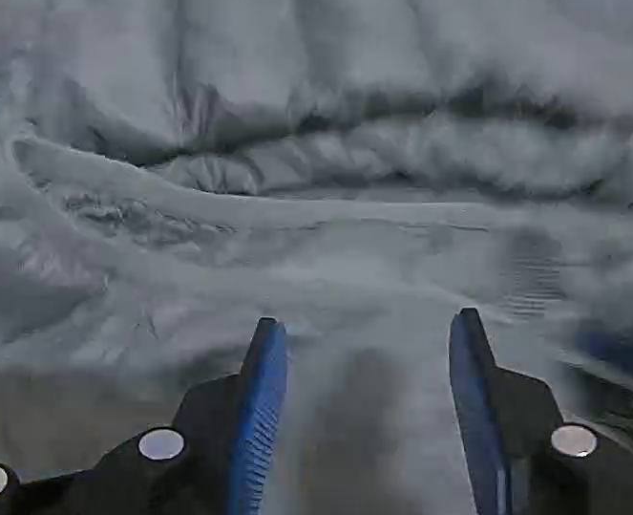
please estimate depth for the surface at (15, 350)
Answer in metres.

Roughly 0.17 m from the viewpoint.

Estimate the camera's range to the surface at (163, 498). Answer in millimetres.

I'd estimate 73 mm.

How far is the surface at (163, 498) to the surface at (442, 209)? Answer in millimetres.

172 mm

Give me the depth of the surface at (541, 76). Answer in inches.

Depth: 9 in.

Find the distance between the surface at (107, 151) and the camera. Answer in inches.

It's about 7 in away.

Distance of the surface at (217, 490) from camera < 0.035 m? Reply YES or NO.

NO

